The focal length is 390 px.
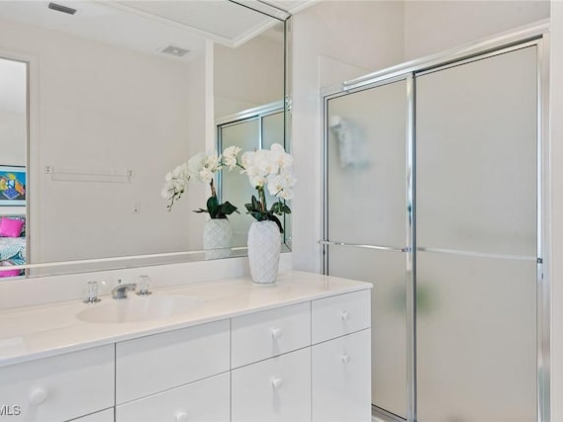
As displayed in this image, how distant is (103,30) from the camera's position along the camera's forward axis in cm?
151

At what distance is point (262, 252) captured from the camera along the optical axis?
5.56 feet

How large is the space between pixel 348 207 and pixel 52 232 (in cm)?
143

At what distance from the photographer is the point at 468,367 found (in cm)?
174

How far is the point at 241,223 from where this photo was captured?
6.37 ft

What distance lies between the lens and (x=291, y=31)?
6.97 feet

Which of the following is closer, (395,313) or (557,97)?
(557,97)

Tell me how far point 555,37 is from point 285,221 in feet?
5.33

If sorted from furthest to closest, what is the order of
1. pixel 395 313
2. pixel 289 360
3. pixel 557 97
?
pixel 395 313, pixel 289 360, pixel 557 97

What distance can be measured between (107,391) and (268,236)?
0.90 m

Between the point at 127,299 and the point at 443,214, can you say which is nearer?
the point at 127,299

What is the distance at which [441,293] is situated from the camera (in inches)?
71.6

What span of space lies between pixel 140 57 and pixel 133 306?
1.01 metres

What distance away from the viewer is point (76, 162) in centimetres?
143

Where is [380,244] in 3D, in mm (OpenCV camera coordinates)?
(511, 175, 2037)

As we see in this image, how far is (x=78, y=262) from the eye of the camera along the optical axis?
56.1 inches

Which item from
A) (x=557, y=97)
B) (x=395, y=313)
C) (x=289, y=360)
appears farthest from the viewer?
(x=395, y=313)

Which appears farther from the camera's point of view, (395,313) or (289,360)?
(395,313)

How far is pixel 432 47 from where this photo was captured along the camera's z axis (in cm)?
274

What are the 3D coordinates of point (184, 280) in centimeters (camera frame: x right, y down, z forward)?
(-42, 30, 167)

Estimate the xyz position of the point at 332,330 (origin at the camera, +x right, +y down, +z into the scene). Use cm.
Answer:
(20, 47, 155)

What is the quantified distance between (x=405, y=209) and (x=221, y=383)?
47.5 inches

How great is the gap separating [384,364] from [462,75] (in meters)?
1.46
